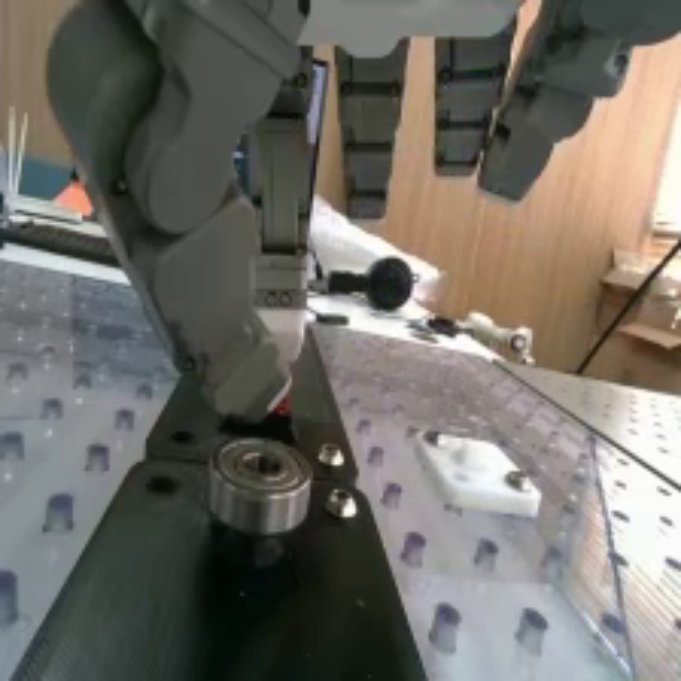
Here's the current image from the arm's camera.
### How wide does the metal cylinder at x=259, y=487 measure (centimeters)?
approximately 2.1 cm

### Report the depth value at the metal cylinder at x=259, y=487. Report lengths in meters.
approximately 0.088 m

